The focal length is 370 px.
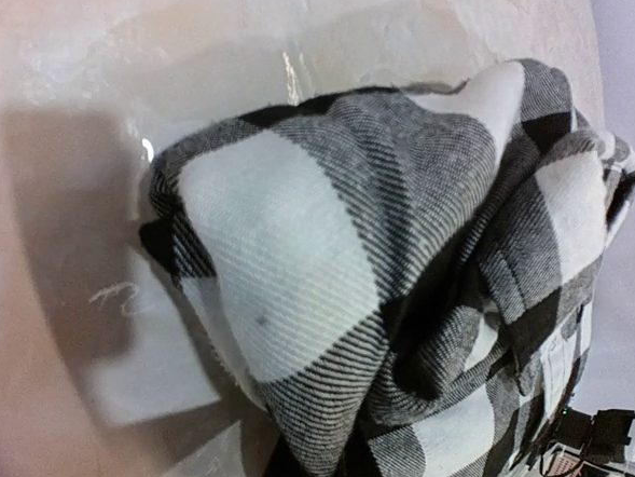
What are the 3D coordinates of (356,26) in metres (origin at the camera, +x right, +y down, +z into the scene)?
(0.012, -0.067, 0.103)

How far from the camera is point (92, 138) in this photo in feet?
0.210

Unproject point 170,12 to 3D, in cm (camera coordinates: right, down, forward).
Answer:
(-3.4, -5.1, 6.8)

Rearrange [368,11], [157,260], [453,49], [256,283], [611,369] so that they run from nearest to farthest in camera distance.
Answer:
1. [256,283]
2. [157,260]
3. [368,11]
4. [453,49]
5. [611,369]

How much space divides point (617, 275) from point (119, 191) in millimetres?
747

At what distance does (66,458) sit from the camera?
6.5 centimetres

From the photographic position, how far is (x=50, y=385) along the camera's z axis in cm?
6.3

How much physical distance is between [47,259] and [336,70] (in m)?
0.091

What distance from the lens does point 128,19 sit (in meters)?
0.063

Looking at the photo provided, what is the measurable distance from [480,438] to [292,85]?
13.7 centimetres

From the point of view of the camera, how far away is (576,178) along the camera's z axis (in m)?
0.072

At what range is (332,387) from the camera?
0.178ft

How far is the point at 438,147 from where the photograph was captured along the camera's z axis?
0.060 m

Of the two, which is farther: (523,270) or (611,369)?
(611,369)

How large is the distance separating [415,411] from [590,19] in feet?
2.038

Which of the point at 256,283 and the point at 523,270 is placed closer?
the point at 256,283

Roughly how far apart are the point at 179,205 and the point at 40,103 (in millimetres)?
39

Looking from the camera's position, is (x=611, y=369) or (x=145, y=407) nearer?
(x=145, y=407)

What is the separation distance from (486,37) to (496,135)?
5.27 inches

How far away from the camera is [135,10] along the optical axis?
63mm

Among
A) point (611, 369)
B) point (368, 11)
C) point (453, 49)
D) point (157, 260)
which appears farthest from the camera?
point (611, 369)

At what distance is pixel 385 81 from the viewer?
0.374 feet

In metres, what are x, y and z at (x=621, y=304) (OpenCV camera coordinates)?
(0.576, 0.129, 0.524)
